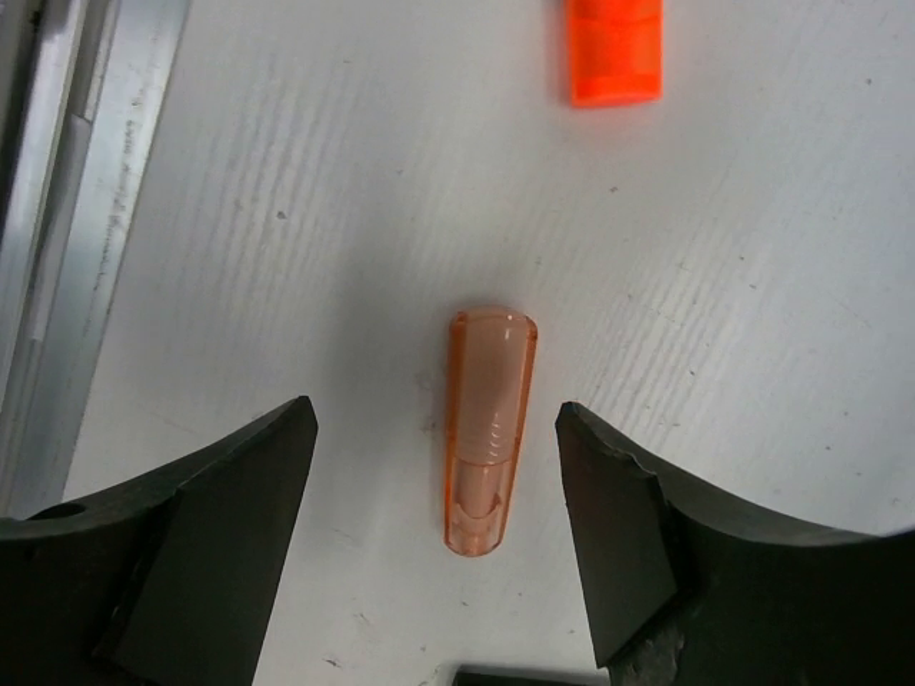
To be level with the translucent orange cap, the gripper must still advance 8 mm.
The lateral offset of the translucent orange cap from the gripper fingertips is 16 mm right.
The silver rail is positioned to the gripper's left.
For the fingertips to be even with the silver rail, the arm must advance 57 mm.
